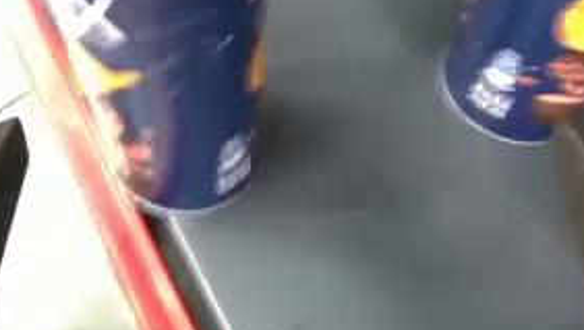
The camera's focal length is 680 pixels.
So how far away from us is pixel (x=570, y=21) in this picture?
0.209 m
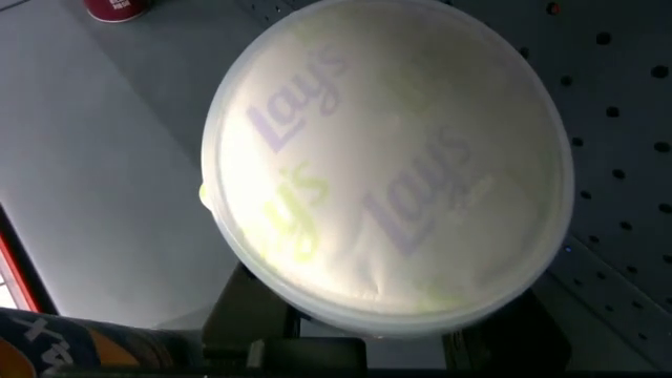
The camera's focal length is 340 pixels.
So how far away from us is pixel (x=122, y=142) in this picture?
0.293 m
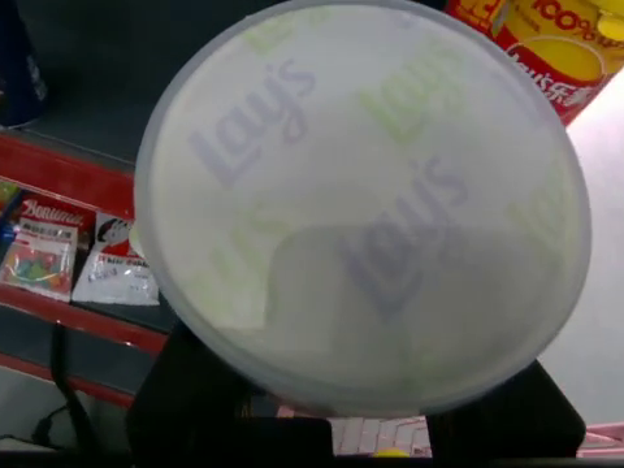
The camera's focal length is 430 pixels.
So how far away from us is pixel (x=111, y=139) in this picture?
0.314 m
